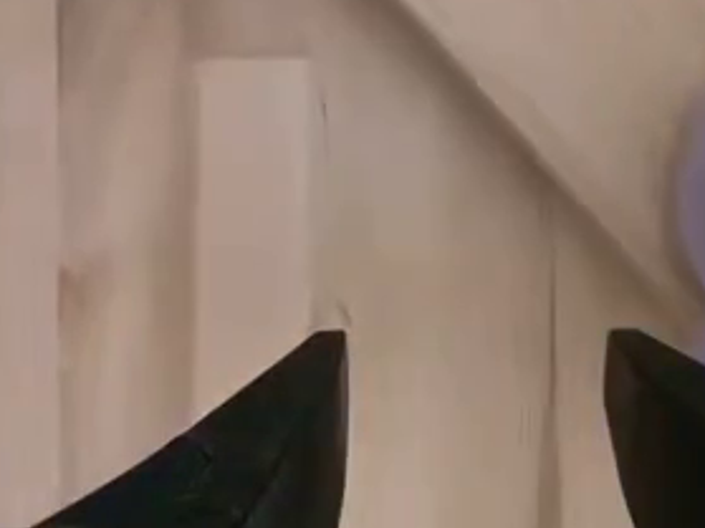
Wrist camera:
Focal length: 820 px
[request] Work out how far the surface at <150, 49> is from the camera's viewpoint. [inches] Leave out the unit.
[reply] 11.9
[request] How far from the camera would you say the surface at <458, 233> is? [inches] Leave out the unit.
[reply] 12.1
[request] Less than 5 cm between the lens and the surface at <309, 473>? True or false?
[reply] false
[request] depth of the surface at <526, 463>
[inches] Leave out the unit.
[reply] 12.2
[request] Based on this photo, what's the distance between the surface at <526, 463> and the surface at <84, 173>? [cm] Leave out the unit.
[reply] 19.7
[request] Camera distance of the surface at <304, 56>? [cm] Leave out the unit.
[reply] 30.4
